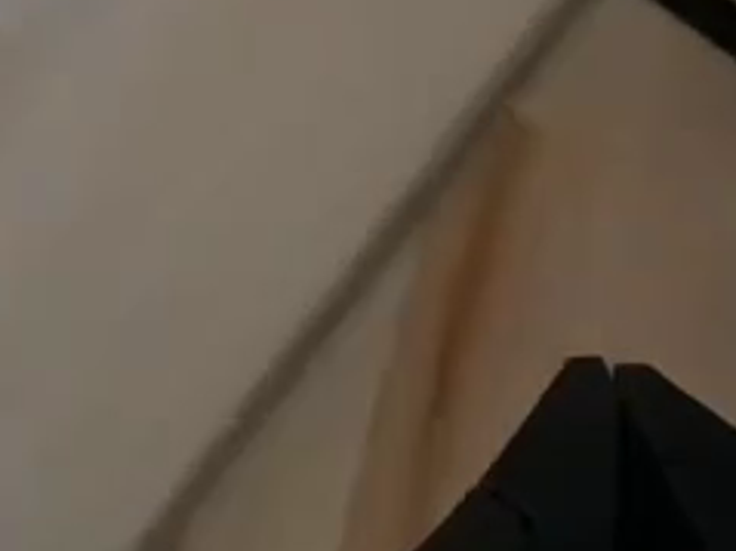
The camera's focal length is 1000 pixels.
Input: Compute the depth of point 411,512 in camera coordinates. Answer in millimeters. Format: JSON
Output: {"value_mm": 263}
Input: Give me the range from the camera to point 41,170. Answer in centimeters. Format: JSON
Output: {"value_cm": 30.4}
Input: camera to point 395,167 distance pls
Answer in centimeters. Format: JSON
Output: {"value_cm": 26.6}
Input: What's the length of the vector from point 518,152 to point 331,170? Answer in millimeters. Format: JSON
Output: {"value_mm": 52}
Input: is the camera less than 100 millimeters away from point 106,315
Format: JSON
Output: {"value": false}
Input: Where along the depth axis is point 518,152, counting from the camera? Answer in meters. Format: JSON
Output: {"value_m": 0.254}
